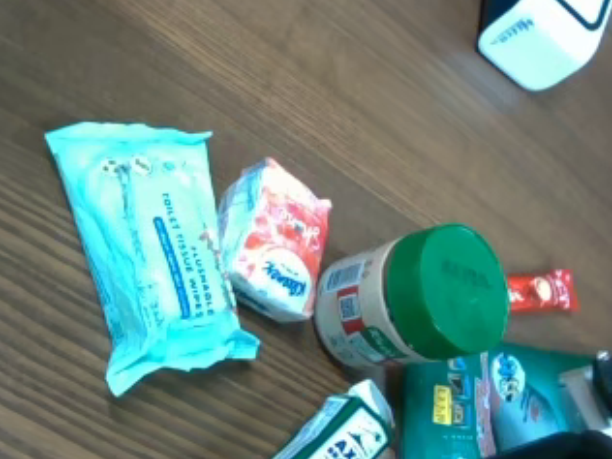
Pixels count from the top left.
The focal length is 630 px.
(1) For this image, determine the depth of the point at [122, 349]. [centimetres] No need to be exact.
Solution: Maybe 26 cm.
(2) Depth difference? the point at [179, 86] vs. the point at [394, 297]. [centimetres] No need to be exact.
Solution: Something like 5 cm.
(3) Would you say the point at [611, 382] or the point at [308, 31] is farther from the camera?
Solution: The point at [308, 31], by depth.
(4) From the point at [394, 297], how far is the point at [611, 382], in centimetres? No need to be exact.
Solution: Estimated: 10 cm.
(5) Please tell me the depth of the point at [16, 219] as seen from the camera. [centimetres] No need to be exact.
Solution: Around 27 cm.
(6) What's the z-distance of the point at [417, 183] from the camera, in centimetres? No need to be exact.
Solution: Roughly 45 cm.
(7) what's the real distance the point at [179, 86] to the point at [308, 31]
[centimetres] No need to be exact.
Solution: They're about 12 cm apart.
